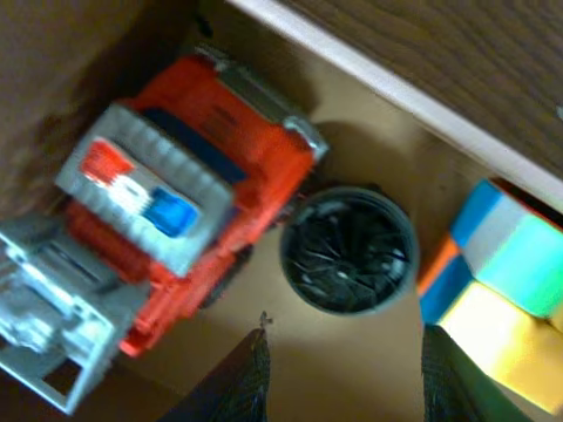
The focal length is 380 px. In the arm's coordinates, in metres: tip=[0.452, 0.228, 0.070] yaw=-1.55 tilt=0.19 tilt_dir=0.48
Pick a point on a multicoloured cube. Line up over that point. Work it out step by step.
Multicoloured cube: at (537, 287)
Spot straight below the gripper: (346, 270)
Offset right in the image ≈ 0.057 m
Offset up in the image ≈ 0.008 m, ignoring height (the point only appears below the landing spot because of the viewpoint)
Image right, in the arm's axes = (cos(yaw), sin(yaw)) = (cos(-1.55), sin(-1.55)) = (0.021, -1.000)
Image up, in the arm's axes = (-sin(yaw), cos(yaw)) = (1.000, 0.021)
Move = offset right × image right + offset up × image up = 0.057 × (0.021, -1.000) + 0.008 × (1.000, 0.021) = (0.009, -0.057) m
Target = tip + move = (0.452, 0.228) + (0.009, -0.057) = (0.461, 0.171) m
Length of the move = √(0.009² + (-0.057)²) = 0.058 m
Lined up already (within 0.02 m)? 0.058 ≥ 0.02, so no
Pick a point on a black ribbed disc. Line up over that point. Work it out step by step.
Black ribbed disc: at (348, 249)
Spot straight below the gripper: (346, 270)
Offset right in the image ≈ 0.000 m
Offset up in the image ≈ 0.008 m
Image right, in the arm's axes = (cos(yaw), sin(yaw)) = (cos(-1.55), sin(-1.55)) = (0.021, -1.000)
Image up, in the arm's axes = (-sin(yaw), cos(yaw)) = (1.000, 0.021)
Move = offset right × image right + offset up × image up = 0.000 × (0.021, -1.000) + 0.008 × (1.000, 0.021) = (0.008, 0.000) m
Target = tip + move = (0.452, 0.228) + (0.008, 0.000) = (0.460, 0.228) m
Length of the move = √(0.008² + 0.000²) = 0.008 m
Lined up already (within 0.02 m)? 0.008 < 0.02, so yes
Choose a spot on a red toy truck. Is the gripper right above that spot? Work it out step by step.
Red toy truck: at (163, 223)
Spot straight below the gripper: (346, 270)
Offset right in the image ≈ -0.043 m
Offset up in the image ≈ 0.030 m
Image right, in the arm's axes = (cos(yaw), sin(yaw)) = (cos(-1.55), sin(-1.55)) = (0.021, -1.000)
Image up, in the arm's axes = (-sin(yaw), cos(yaw)) = (1.000, 0.021)
Move = offset right × image right + offset up × image up = -0.043 × (0.021, -1.000) + 0.030 × (1.000, 0.021) = (0.029, 0.044) m
Target = tip + move = (0.452, 0.228) + (0.029, 0.044) = (0.481, 0.272) m
Length of the move = √(0.029² + 0.044²) = 0.053 m
Lined up (within 0.02 m)? 0.053 ≥ 0.02, so no
